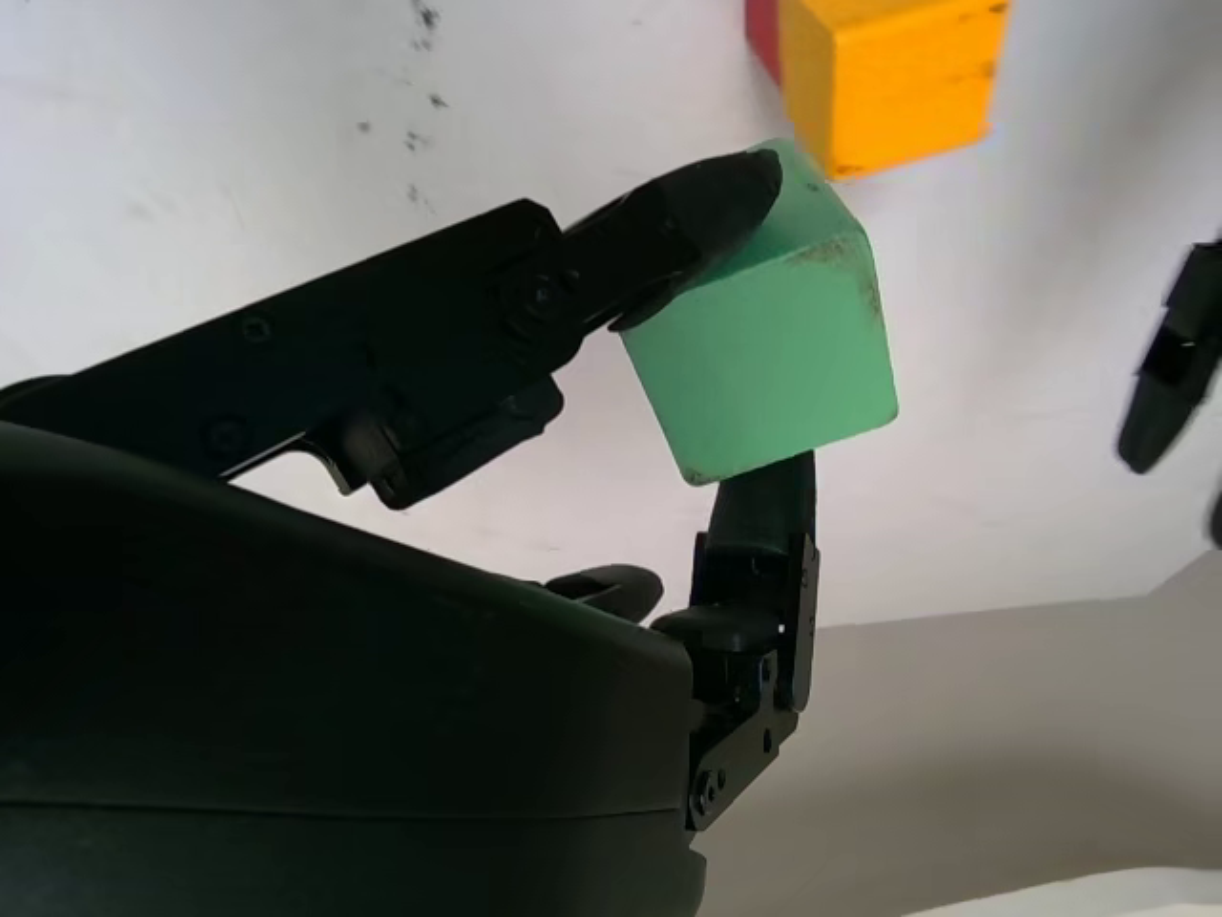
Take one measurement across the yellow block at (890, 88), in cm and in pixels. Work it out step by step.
True size ≈ 6.2 cm
Opposite edges: (783, 88), (990, 88)
Size in the image = 990 - 783 = 207 px
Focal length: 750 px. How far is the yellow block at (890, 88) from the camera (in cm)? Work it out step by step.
Distance = focal length × true size / size in the image = 750 × 6.2 / 207 = 22.5 cm
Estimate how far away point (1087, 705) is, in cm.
98.3
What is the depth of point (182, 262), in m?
0.321
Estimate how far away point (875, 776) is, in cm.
90.2
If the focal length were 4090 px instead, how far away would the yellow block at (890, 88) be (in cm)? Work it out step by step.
Distance = focal length × true size / size in the image = 4090 × 6.2 / 207 = 122.5 cm
